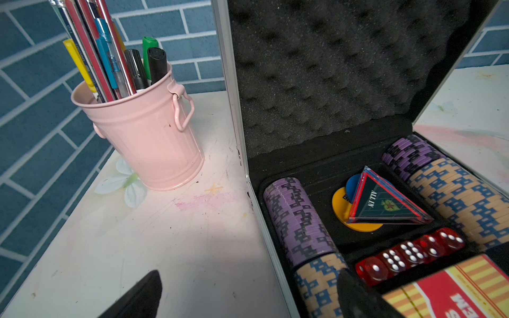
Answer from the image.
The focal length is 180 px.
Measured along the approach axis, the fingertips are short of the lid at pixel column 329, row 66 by 9.7 centimeters.
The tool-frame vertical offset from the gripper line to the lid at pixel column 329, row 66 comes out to 8.9 centimeters up.
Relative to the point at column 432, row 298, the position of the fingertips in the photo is higher.
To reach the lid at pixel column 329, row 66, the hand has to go right.
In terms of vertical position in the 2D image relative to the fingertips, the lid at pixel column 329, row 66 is further up.
